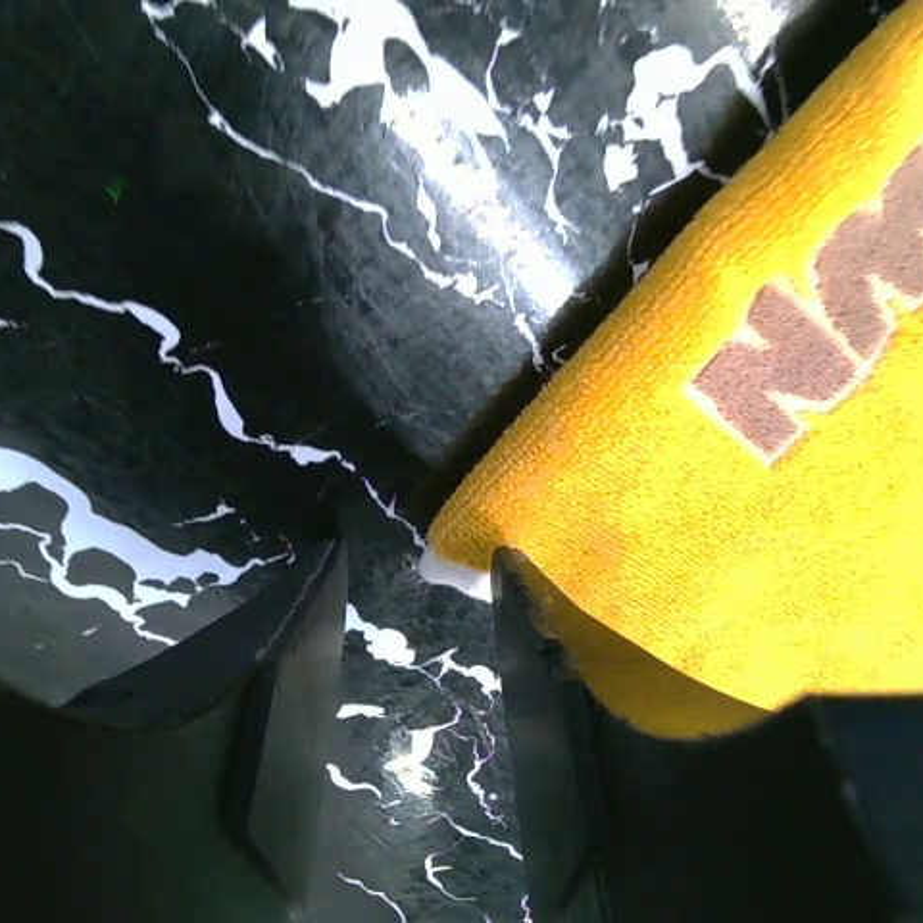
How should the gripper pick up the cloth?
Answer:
Pinch a corner or edge of the cloth firmly between the jaws, then lift it slowly.
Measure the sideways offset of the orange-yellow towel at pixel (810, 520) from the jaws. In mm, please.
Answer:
right 88
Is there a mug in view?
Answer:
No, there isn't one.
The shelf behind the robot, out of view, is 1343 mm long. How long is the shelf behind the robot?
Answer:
The shelf behind the robot is 1343 mm long.
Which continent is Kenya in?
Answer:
Kenya is in Africa.
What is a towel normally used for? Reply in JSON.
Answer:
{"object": "towel", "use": "drying or wiping things"}
